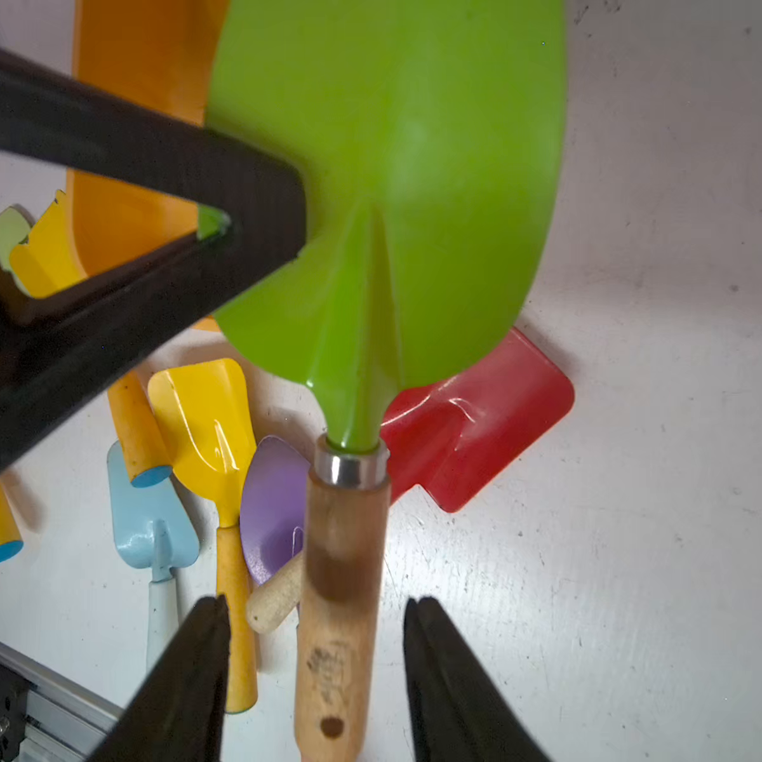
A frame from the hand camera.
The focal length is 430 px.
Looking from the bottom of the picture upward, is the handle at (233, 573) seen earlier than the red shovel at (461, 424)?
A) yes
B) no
A)

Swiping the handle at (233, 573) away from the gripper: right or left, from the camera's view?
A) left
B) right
A)

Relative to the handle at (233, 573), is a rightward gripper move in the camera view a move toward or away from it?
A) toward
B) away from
B)

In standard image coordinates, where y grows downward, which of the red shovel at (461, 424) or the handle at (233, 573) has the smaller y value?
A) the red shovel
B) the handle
A)

